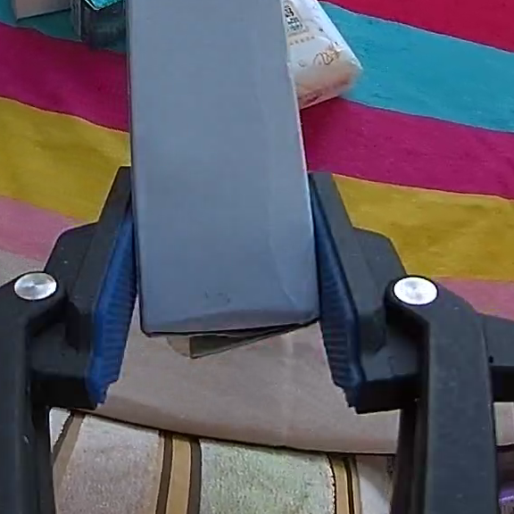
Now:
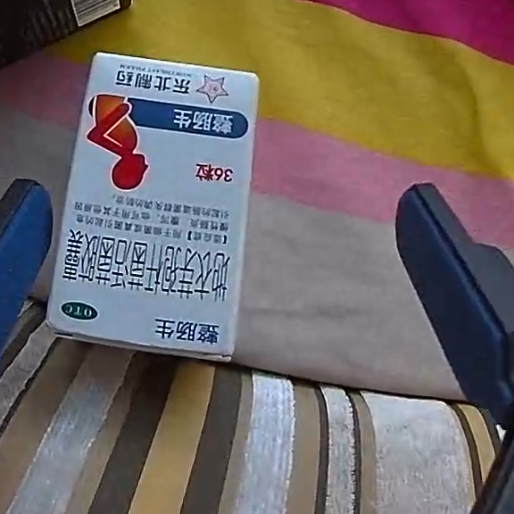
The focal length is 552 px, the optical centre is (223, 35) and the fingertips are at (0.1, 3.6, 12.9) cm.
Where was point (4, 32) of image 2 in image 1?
out of view
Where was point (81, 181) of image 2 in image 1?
out of view
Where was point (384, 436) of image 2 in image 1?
[78, 455]
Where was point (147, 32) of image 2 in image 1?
out of view
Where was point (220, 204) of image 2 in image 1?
out of view
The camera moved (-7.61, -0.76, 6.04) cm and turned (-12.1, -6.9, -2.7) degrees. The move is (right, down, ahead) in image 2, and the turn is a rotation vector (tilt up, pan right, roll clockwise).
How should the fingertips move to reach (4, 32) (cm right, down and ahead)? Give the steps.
Same point in image 1: out of view, so can't triangulate
Estimated depth ≈ 15.2 cm
Right of the camera ≈ -6.4 cm
Down from the camera ≈ -0.1 cm
Offset = (right, down, depth) - fingertips = (-6.4, -0.1, 15.2) - (0.1, 3.6, 12.9) = (-6.5, -3.7, 2.3) cm
Between the fingers? no
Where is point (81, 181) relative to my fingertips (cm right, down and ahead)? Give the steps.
Same point in image 1: out of view, so can't triangulate
Estimated depth ≈ 11.4 cm
Right of the camera ≈ -3.1 cm
Down from the camera ≈ 3.2 cm
Offset = (right, down, depth) - fingertips = (-3.1, 3.2, 11.4) - (0.1, 3.6, 12.9) = (-3.2, -0.4, -1.5) cm
Between the fingers? maybe
